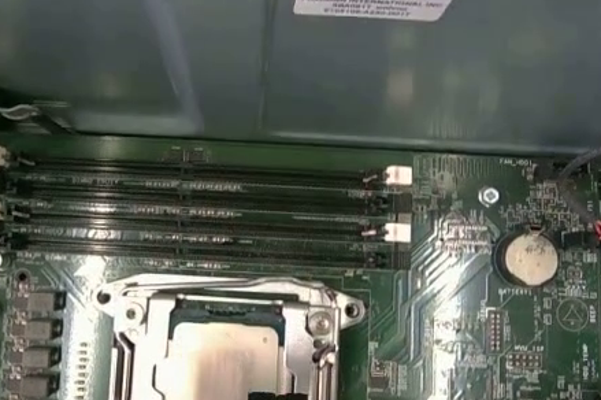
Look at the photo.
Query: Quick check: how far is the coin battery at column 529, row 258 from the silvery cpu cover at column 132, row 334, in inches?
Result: 5.9 in or so.
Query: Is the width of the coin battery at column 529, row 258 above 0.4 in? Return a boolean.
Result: True
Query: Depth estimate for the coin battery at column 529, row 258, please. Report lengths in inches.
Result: Maybe 7.9 in.
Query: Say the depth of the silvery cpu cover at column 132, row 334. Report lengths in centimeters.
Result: I'd estimate 20.1 cm.
